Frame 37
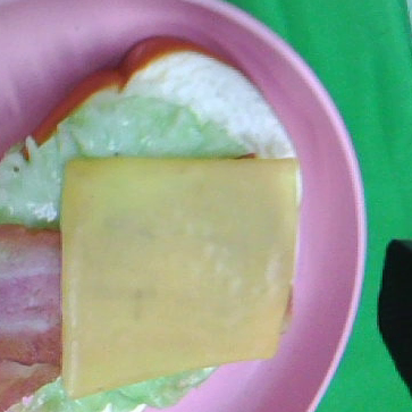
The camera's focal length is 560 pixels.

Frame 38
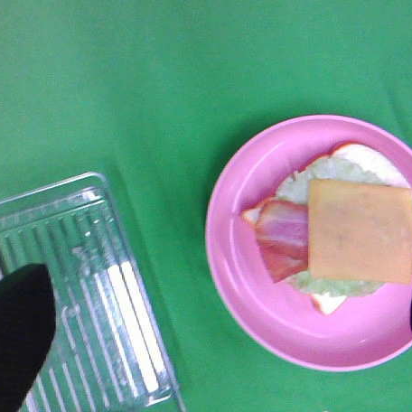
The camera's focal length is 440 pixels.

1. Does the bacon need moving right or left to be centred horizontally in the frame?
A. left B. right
A.
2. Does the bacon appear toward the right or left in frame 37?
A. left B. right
A.
